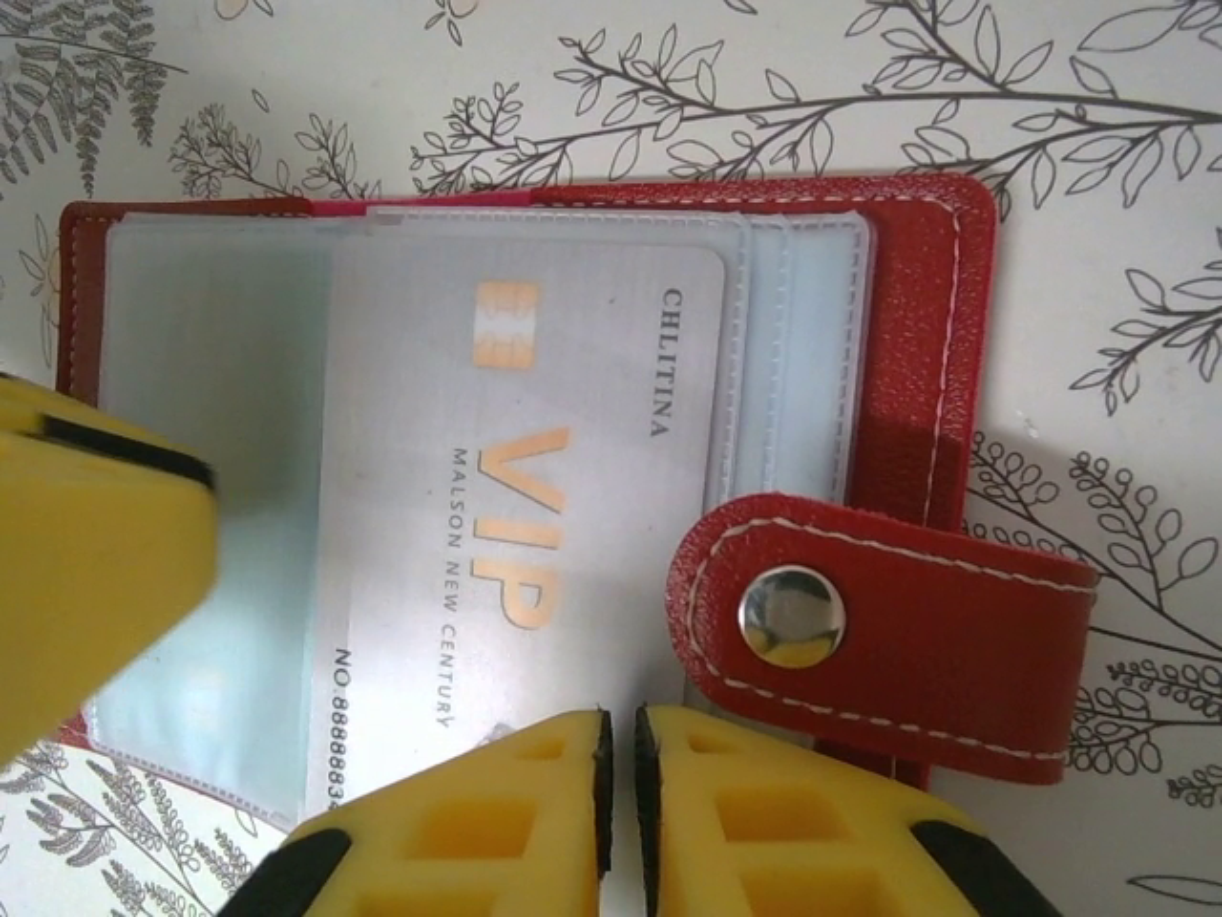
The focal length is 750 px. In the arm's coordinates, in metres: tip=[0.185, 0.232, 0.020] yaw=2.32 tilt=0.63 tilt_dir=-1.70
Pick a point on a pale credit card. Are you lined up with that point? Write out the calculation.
Pale credit card: at (516, 516)
Where the gripper would land if it went straight down: (627, 740)
Offset right in the image ≈ -0.013 m
Offset up in the image ≈ 0.029 m
Image right, in the arm's axes = (cos(yaw), sin(yaw)) = (cos(2.32), sin(2.32)) = (-0.681, 0.732)
Image up, in the arm's axes = (-sin(yaw), cos(yaw)) = (-0.732, -0.681)
Move = offset right × image right + offset up × image up = -0.013 × (-0.681, 0.732) + 0.029 × (-0.732, -0.681) = (-0.012, -0.029) m
New position = tip + move = (0.185, 0.232) + (-0.012, -0.029) = (0.173, 0.203) m
Distance to move = √((-0.012)² + (-0.029)²) = 0.031 m
Lined up (within 0.02 m)? 0.031 ≥ 0.02, so no
